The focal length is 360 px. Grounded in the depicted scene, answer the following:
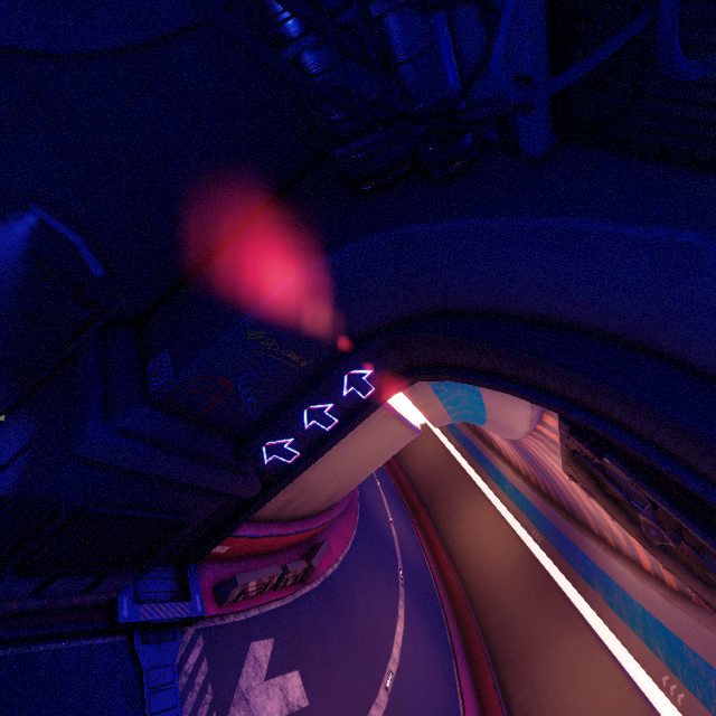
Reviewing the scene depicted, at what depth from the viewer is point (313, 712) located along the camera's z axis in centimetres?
1105

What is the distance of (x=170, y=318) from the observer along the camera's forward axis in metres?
8.15

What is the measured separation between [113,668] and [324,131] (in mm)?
11699

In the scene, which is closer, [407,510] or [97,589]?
[97,589]

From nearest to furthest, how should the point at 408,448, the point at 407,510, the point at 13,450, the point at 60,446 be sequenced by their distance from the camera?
the point at 60,446 < the point at 13,450 < the point at 407,510 < the point at 408,448

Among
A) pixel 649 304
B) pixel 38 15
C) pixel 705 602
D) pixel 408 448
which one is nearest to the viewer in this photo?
pixel 649 304

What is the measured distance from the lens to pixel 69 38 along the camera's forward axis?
551 cm

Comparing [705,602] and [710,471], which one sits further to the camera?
[705,602]

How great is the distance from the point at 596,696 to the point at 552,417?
1558 centimetres

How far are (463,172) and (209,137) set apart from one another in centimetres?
521

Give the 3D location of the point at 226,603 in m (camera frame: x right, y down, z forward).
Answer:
(-3.98, 7.44, 10.84)

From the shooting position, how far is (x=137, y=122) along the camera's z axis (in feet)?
21.9

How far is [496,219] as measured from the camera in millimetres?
5133

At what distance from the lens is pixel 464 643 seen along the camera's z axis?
2498 centimetres

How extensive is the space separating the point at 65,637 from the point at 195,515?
3105 mm

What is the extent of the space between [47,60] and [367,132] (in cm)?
524

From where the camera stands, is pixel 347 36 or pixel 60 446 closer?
pixel 347 36

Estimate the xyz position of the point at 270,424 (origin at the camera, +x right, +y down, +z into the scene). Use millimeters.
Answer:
(-2133, 1617, 8695)

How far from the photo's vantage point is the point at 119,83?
20.6ft

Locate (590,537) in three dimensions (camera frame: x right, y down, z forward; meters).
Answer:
(13.75, 10.63, 21.20)

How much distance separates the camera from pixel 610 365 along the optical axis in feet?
19.3

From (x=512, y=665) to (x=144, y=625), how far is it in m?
23.2

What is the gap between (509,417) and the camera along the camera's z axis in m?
12.6
